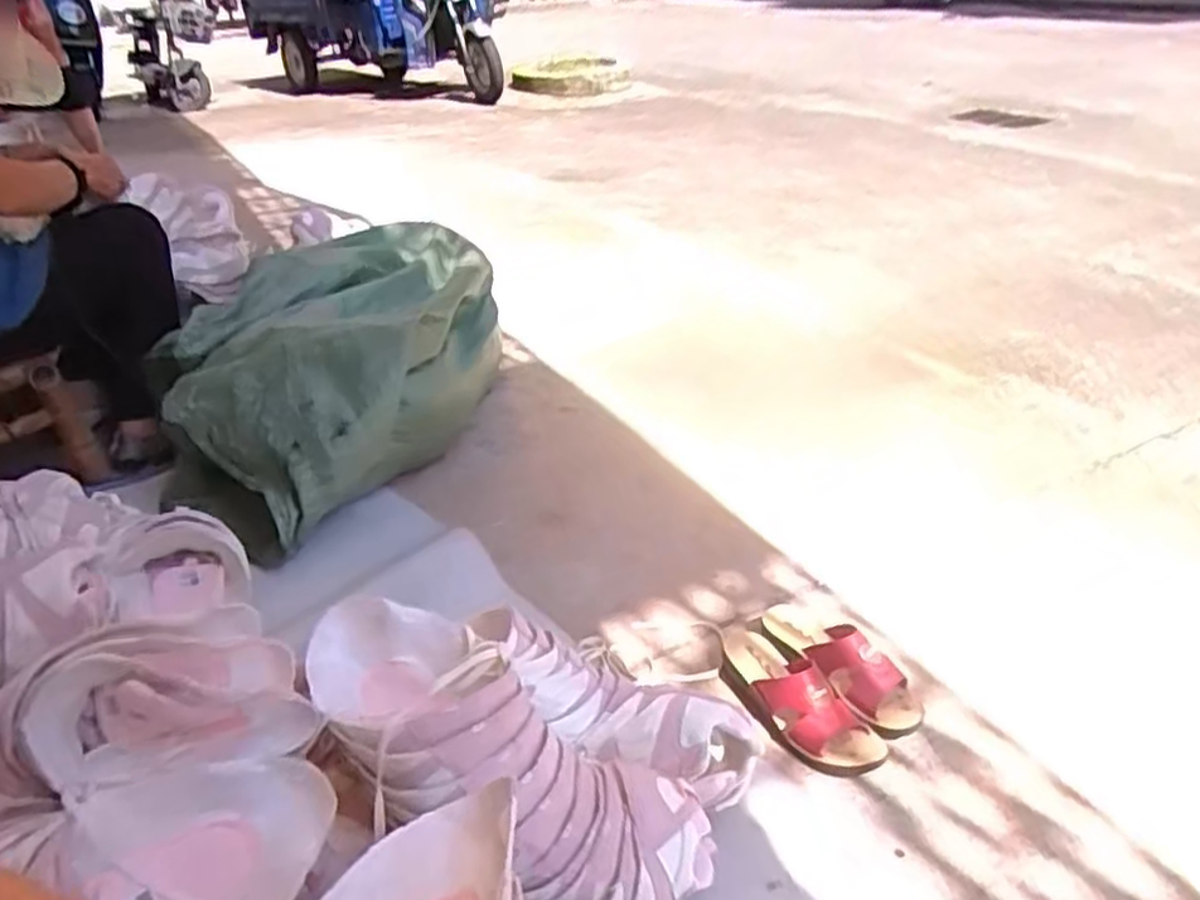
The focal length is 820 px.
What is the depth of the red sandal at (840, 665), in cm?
103.4
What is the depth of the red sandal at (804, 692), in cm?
97.6
